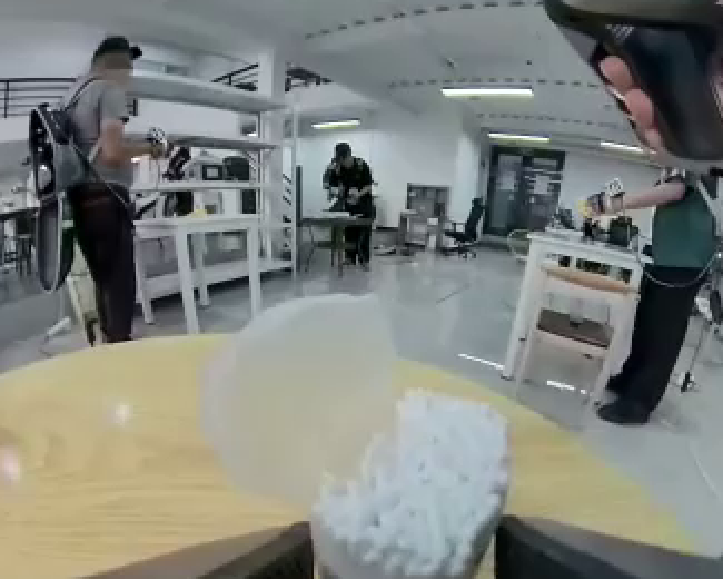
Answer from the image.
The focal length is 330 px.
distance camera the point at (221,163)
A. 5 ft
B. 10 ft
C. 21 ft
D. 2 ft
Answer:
B
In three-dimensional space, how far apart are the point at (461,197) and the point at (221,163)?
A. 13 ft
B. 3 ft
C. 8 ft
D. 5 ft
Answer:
A
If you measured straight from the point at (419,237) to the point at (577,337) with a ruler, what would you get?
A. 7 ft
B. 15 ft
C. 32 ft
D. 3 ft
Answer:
B
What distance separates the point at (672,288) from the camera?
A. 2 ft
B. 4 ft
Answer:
B
